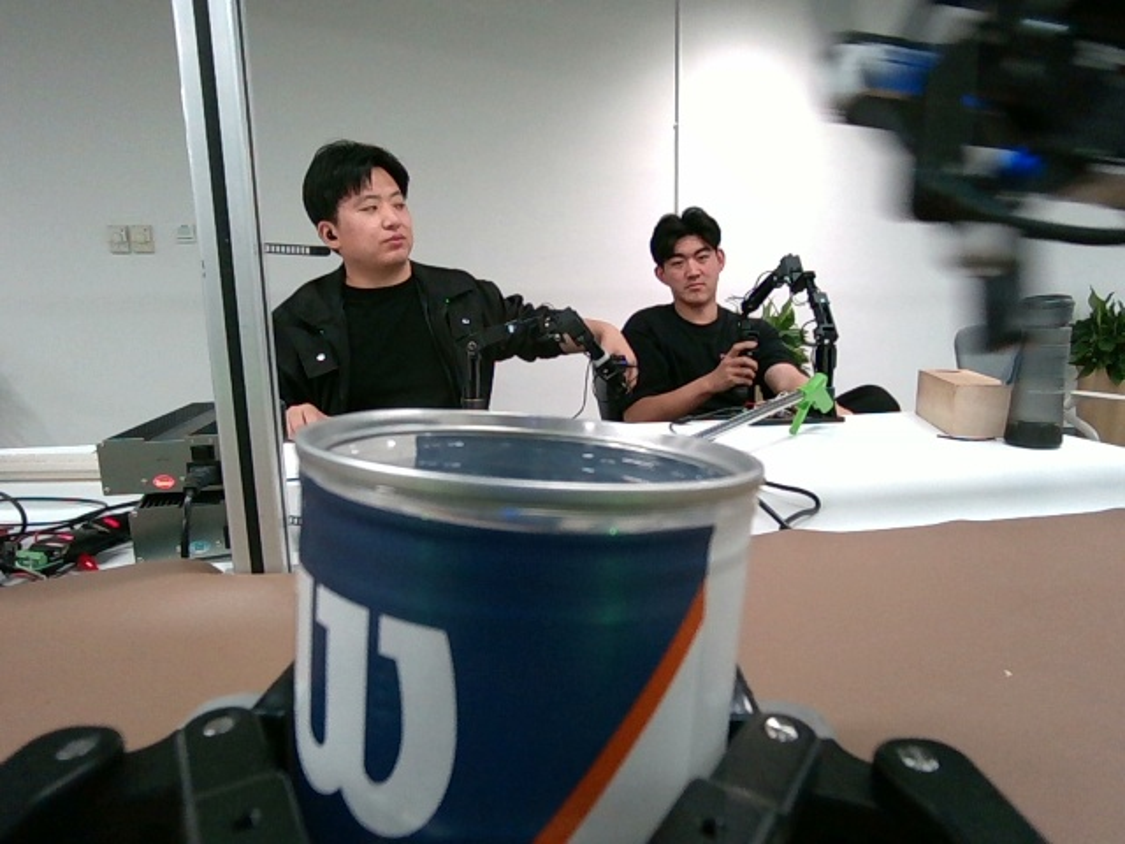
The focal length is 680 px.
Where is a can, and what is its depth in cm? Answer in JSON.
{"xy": [528, 618], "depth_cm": 8.5}
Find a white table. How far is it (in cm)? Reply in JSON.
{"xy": [913, 468], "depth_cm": 94.5}
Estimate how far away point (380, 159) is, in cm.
140.3
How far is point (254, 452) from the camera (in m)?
0.530
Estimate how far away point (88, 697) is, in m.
0.404
